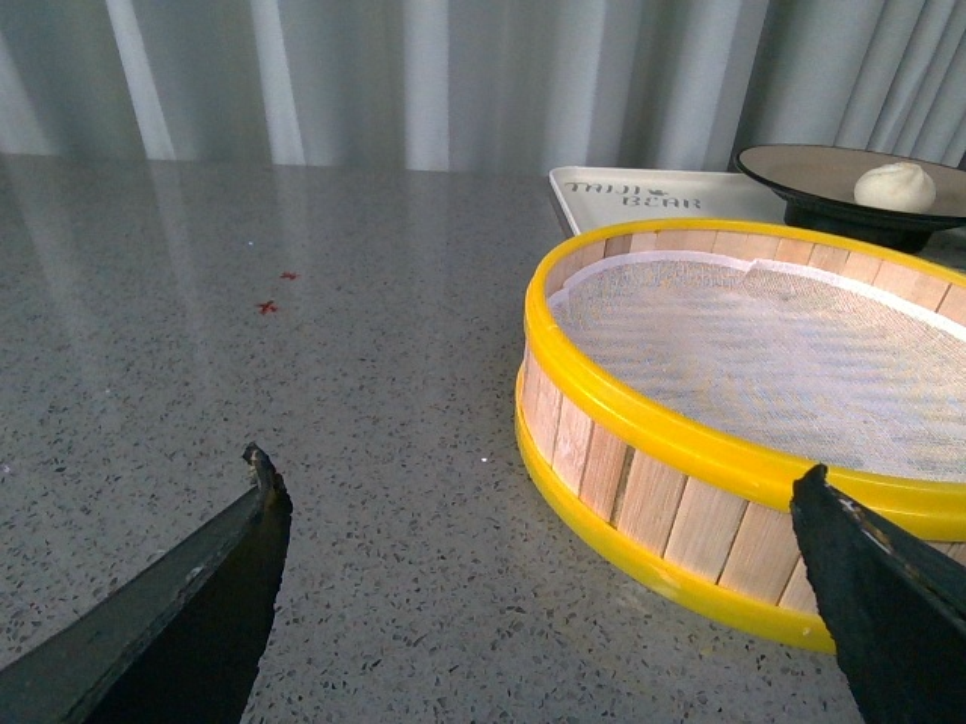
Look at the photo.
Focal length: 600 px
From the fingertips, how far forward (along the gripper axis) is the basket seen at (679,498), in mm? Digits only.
62
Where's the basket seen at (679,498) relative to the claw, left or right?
right
